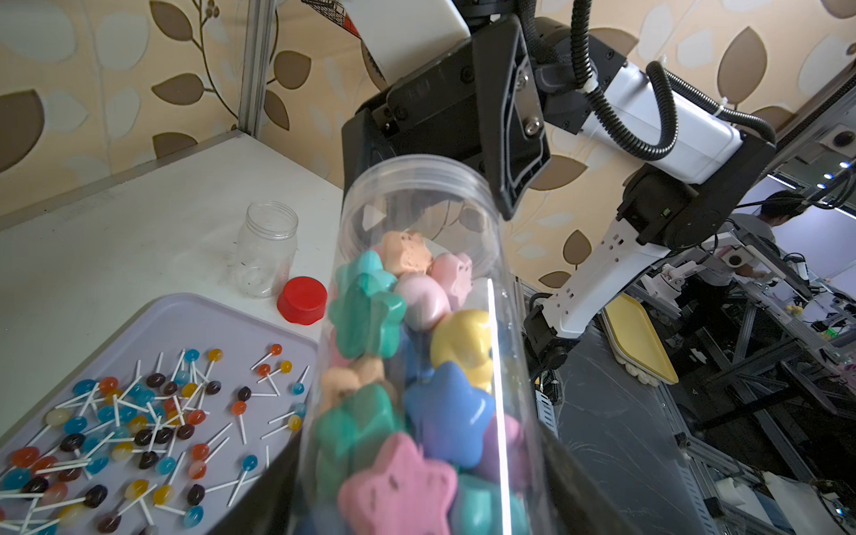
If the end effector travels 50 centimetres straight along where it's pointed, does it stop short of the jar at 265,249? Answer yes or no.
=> No.
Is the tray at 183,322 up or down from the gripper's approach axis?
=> down
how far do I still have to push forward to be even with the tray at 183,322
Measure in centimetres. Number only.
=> 24.7
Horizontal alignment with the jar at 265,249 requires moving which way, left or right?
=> left
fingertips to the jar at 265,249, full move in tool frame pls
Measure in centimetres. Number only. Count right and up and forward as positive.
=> [-21.3, -7.1, 30.0]
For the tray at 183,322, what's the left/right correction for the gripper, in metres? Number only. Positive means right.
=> -0.310
